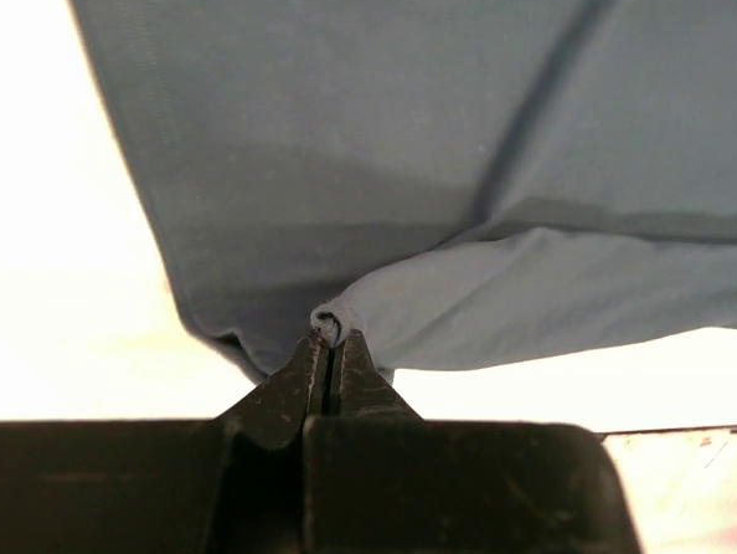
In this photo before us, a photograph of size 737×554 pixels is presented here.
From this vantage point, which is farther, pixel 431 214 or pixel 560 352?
pixel 560 352

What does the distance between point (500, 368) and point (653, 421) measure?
147 mm

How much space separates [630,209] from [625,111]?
0.192 feet

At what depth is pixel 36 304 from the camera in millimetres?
263

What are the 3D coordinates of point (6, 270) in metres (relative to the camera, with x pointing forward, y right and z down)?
(0.252, -0.193, -0.004)

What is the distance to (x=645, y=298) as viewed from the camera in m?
0.31

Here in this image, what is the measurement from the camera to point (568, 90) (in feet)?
0.85

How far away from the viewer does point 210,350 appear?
29.1cm

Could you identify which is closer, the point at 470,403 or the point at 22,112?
the point at 22,112

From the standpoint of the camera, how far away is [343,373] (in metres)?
0.10

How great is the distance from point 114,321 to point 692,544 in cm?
53.2

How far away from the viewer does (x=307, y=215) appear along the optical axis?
0.27 metres

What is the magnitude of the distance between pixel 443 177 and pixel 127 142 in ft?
0.53

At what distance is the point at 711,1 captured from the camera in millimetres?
251

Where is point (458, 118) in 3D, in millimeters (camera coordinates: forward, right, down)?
(255, 47, -82)

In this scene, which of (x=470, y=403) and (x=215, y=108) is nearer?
(x=215, y=108)

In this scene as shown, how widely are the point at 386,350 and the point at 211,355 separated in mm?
106

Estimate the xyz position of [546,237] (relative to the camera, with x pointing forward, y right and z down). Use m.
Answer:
(0.280, 0.101, -0.022)

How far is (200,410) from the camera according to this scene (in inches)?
12.16

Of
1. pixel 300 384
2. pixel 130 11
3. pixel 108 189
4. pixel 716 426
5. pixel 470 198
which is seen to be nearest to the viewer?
pixel 300 384

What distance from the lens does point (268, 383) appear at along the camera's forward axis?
0.321 feet

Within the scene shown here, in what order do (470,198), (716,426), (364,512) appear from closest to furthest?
(364,512) < (470,198) < (716,426)

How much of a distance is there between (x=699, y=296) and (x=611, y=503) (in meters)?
0.35
